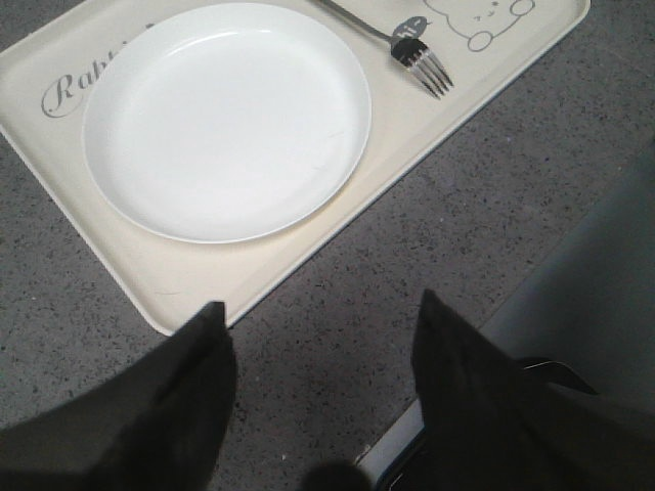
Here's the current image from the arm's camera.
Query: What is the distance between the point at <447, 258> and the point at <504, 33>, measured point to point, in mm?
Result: 178 mm
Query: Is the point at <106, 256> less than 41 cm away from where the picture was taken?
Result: yes
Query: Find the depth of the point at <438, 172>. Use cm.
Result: 31.9 cm
